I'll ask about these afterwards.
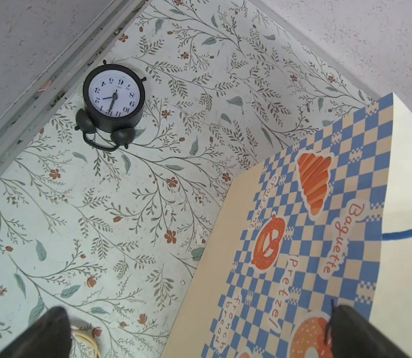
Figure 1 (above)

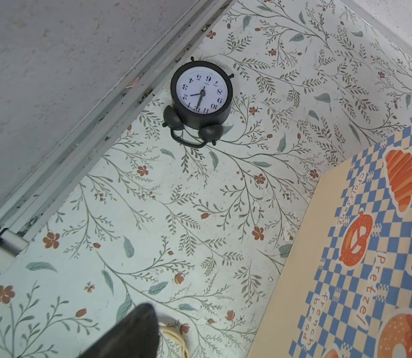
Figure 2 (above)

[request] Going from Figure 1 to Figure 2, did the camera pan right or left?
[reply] Left
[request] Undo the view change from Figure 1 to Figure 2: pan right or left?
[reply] Right
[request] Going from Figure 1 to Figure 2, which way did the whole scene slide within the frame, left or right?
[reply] Right
